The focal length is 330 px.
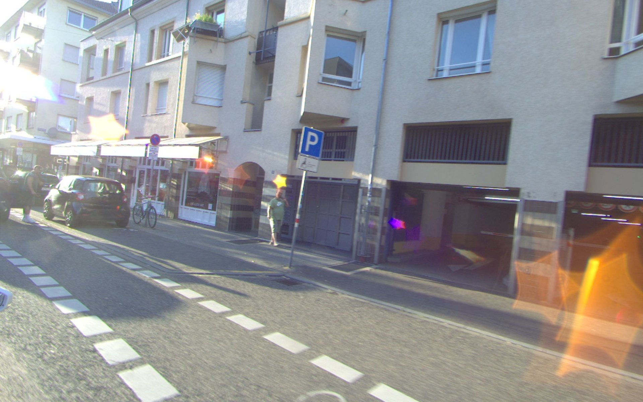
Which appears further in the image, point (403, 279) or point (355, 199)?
point (355, 199)

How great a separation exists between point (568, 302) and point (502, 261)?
18.5ft

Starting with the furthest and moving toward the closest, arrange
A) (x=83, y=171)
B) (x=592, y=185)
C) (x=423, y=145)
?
1. (x=83, y=171)
2. (x=423, y=145)
3. (x=592, y=185)

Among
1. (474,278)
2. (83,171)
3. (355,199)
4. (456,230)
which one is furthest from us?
(83,171)

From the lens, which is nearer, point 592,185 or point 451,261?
point 592,185

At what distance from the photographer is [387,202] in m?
9.26

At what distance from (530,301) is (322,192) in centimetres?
729

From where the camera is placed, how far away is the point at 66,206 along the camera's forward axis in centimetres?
1018

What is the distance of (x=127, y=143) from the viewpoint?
1647 cm

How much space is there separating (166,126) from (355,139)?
9.93 metres

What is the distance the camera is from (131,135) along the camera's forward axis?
59.4ft

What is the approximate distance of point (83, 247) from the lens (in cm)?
747

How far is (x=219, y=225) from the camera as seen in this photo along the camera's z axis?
13.3 meters

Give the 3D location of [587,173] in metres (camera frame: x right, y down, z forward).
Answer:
(5.29, -0.70, 6.61)

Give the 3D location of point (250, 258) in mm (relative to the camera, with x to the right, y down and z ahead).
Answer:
(-1851, 1193, 8416)

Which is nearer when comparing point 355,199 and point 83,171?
point 355,199

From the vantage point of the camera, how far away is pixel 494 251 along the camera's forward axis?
52.4 feet

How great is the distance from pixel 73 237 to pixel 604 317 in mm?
12142

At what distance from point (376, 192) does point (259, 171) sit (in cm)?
662

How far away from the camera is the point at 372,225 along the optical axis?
9.23m

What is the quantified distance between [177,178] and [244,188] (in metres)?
3.85

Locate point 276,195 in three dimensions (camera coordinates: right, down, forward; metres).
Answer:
(-1.59, -0.48, 11.25)

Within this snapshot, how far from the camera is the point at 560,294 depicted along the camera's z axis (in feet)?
24.7
